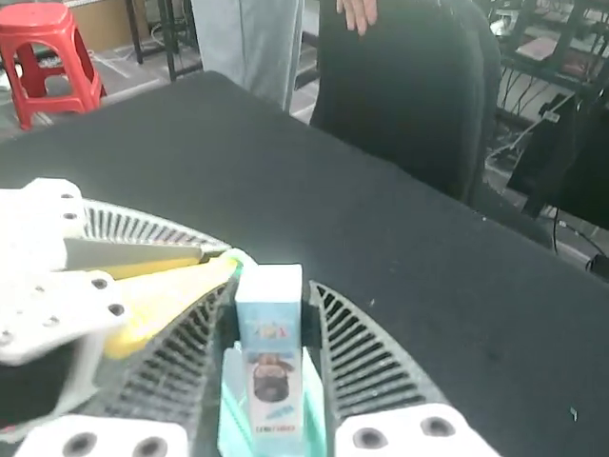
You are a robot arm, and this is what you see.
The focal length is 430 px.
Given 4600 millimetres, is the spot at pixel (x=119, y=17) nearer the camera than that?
yes
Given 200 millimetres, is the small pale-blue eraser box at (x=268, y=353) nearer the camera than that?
yes
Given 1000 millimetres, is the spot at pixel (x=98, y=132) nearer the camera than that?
yes
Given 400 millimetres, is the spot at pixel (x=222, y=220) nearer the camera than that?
no
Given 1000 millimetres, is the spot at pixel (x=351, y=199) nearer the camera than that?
yes
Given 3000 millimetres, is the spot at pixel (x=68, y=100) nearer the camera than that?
yes
